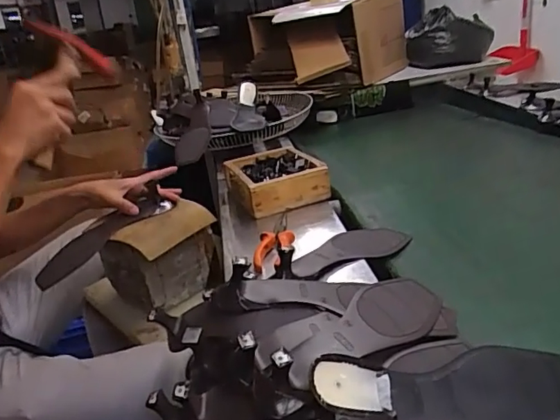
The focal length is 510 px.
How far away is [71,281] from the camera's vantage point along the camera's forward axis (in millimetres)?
995

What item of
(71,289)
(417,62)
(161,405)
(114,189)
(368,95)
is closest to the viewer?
(161,405)

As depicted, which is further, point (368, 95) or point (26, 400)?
point (368, 95)

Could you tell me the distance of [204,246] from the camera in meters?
0.90

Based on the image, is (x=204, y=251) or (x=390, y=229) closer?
(x=390, y=229)

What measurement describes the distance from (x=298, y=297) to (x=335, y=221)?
319 millimetres

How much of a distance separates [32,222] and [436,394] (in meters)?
0.79

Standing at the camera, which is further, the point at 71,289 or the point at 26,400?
the point at 71,289

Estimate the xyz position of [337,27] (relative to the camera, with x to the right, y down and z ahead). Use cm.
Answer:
(19.8, -63.3, 173.7)

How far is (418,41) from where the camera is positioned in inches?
73.93

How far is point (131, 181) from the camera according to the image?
35.89 inches

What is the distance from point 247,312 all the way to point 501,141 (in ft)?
2.71

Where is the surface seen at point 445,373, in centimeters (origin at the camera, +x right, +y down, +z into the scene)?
(15.2, 15.0, 47.8)

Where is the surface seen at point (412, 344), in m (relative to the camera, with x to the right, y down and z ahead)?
(0.132, 0.133, 0.517)

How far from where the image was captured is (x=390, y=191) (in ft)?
3.24

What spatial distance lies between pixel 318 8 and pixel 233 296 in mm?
1435

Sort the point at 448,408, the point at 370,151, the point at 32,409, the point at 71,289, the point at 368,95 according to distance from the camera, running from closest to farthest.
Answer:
the point at 448,408 < the point at 32,409 < the point at 71,289 < the point at 370,151 < the point at 368,95

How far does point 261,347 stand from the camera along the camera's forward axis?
505 mm

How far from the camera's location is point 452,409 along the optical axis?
452 millimetres

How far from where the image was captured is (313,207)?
92.4cm

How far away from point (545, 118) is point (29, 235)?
114.9 centimetres

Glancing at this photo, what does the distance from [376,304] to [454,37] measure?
1567 millimetres

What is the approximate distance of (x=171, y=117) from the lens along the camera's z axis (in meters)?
1.35
